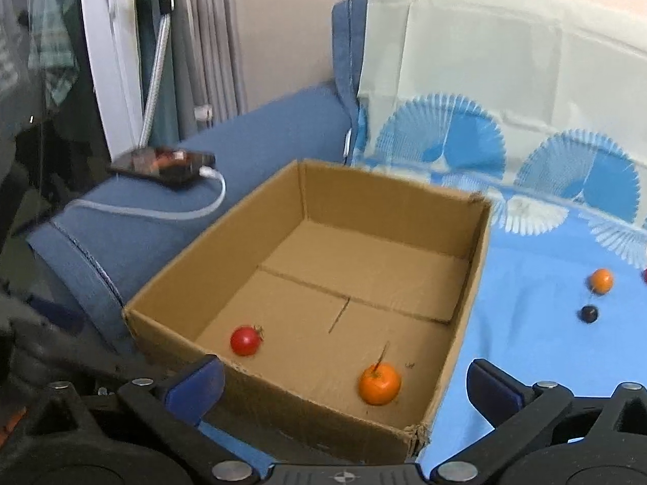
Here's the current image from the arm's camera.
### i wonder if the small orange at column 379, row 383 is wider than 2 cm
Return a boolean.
True

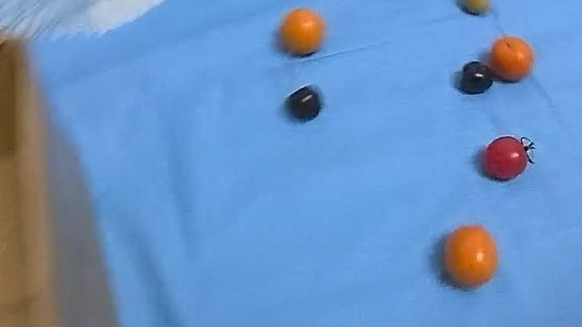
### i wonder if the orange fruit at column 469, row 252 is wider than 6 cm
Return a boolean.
False

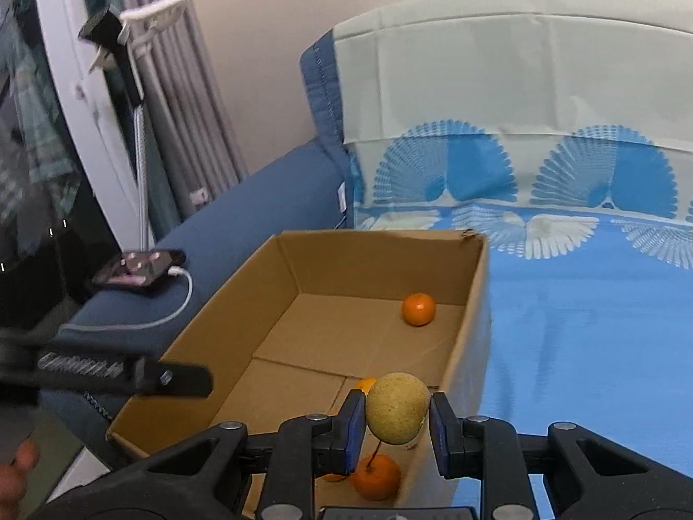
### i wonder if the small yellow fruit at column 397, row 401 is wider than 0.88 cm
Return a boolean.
True

